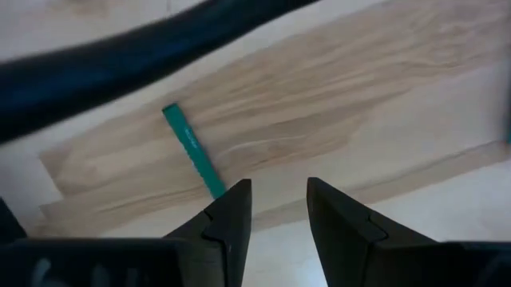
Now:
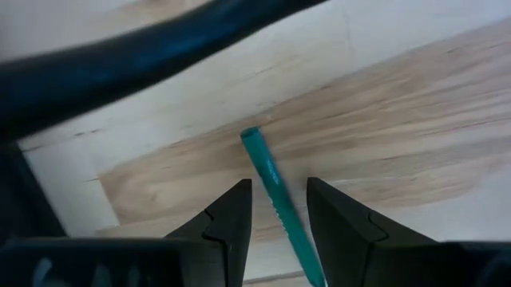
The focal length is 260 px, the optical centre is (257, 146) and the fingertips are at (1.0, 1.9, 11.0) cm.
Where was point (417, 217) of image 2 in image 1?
[310, 168]
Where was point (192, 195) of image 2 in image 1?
[129, 165]
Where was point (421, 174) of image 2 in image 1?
[310, 133]
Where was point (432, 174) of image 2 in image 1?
[318, 133]
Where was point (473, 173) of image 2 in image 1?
[347, 129]
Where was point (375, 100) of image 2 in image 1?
[268, 76]
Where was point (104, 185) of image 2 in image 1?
[45, 163]
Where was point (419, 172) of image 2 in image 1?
[308, 131]
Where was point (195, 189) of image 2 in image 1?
[130, 159]
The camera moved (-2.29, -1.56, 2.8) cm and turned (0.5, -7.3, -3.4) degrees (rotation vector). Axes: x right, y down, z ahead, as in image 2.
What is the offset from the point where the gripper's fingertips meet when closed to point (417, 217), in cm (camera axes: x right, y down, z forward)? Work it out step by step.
Same point in image 1: (310, 168)
Lens distortion: small
Corrected for the turn = (310, 168) rotated by (-0.5, 7.3, 3.4) degrees = (344, 175)
Disparity in x = 344 - 417 = -73 px
Pixels from centre = 344 - 257 = 87 px
Depth = (focal length · move right - pixels from centre · move ahead) / disparity = (260 · (-2.29) - 87 · 2.8) / (-73) = (-595.4 - 243.6) / (-73) = -839 / (-73) = 11.5 cm
Right of the camera = (x - centre x) · depth / focal length = (417 - 257) · 11.5 / 260 = 7.1 cm
Down from the camera = (y - centre y) · depth / focal length = (217 - 146) · 11.5 / 260 = 3.1 cm
Offset = (right, down, depth) - fingertips = (7.1, 3.1, 11.5) - (1.0, 1.9, 11.0) = (6.1, 1.2, 0.5) cm
Between the fingers? no
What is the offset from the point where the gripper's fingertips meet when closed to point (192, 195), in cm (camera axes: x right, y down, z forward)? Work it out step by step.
Same point in image 1: (129, 165)
Lens distortion: small
Corrected for the turn = (129, 165) rotated by (-0.5, 7.3, 3.4) degrees = (167, 160)
Disparity in y = 160 - 195 = -35 px
Pixels from centre = 160 - 146 = 14 px
Depth = (focal length · move down - pixels from centre · move ahead) / disparity = (260 · (-1.56) - 14 · 2.8) / (-35) = (-405.6 - 39.2) / (-35) = -444.8 / (-35) = 12.7 cm
Right of the camera = (x - centre x) · depth / focal length = (192 - 257) · 12.7 / 260 = -3.2 cm
Down from the camera = (y - centre y) · depth / focal length = (195 - 146) · 12.7 / 260 = 2.4 cm
Offset = (right, down, depth) - fingertips = (-3.2, 2.4, 12.7) - (1.0, 1.9, 11.0) = (-4.2, 0.5, 1.7) cm
Between the fingers? maybe
